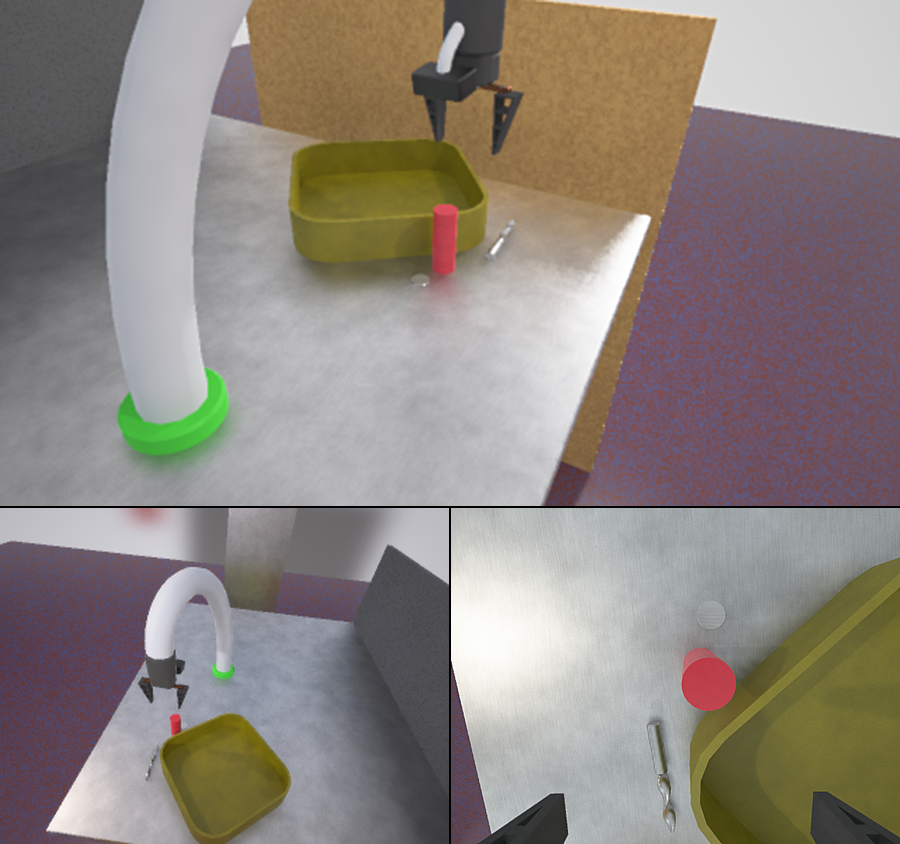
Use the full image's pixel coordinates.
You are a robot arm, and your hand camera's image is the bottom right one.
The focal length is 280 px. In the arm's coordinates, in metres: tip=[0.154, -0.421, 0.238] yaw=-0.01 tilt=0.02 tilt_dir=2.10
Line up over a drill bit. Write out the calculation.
Drill bit: pixel (662, 771)
Going straight down, the gripper lands at: (686, 691)
Error right in the image ≈ -0.023 m
Error up in the image ≈ -0.070 m
Image right, in the arm's axes = (cos(yaw), sin(yaw)) = (cos(-0.01), sin(-0.01)) = (1.000, -0.010)
Image up, in the arm's axes = (-sin(yaw), cos(yaw)) = (0.010, 1.000)
Move = error right × image right + error up × image up = -0.023 × (1.000, -0.010) + (-0.070) × (0.010, 1.000) = (-0.024, -0.070) m
New position = tip + move = (0.154, -0.421) + (-0.024, -0.070) = (0.130, -0.491) m
Distance to move = √((-0.024)² + (-0.070)²) = 0.074 m
Lined up already (within 0.02 m)? 0.074 ≥ 0.02, so no
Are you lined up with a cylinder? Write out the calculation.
Cylinder: pixel (706, 680)
Going straight down, the gripper lands at: (686, 691)
Error right in the image ≈ 0.012 m
Error up in the image ≈ 0.026 m
Image right, in the arm's axes = (cos(yaw), sin(yaw)) = (cos(-0.01), sin(-0.01)) = (1.000, -0.010)
Image up, in the arm's axes = (-sin(yaw), cos(yaw)) = (0.010, 1.000)
Move = error right × image right + error up × image up = 0.012 × (1.000, -0.010) + 0.026 × (0.010, 1.000) = (0.012, 0.026) m
New position = tip + move = (0.154, -0.421) + (0.012, 0.026) = (0.166, -0.395) m
Distance to move = √(0.012² + 0.026²) = 0.029 m
Lined up (within 0.02 m)? 0.029 ≥ 0.02, so no
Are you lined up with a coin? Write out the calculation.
Coin: pixel (710, 615)
Going straight down, the gripper lands at: (686, 691)
Error right in the image ≈ 0.021 m
Error up in the image ≈ 0.065 m
Image right, in the arm's axes = (cos(yaw), sin(yaw)) = (cos(-0.01), sin(-0.01)) = (1.000, -0.010)
Image up, in the arm's axes = (-sin(yaw), cos(yaw)) = (0.010, 1.000)
Move = error right × image right + error up × image up = 0.021 × (1.000, -0.010) + 0.065 × (0.010, 1.000) = (0.022, 0.065) m
New position = tip + move = (0.154, -0.421) + (0.022, 0.065) = (0.176, -0.356) m
Distance to move = √(0.022² + 0.065²) = 0.069 m
Lined up (within 0.02 m)? 0.069 ≥ 0.02, so no
